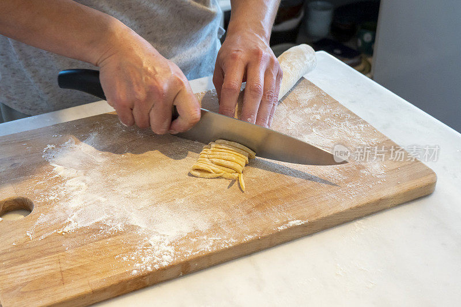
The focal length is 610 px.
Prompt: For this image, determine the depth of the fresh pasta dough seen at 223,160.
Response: 0.607 m

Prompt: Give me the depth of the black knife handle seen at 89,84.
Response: 0.643 m

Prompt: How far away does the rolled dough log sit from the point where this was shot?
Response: 0.723 m

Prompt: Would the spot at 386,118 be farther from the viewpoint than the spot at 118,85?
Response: Yes

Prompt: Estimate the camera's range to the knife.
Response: 0.630 m

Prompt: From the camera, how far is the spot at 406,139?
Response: 0.681 m

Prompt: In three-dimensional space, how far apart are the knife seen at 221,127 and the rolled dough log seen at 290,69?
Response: 0.143 m

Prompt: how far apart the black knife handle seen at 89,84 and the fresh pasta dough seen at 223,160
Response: 0.167 m

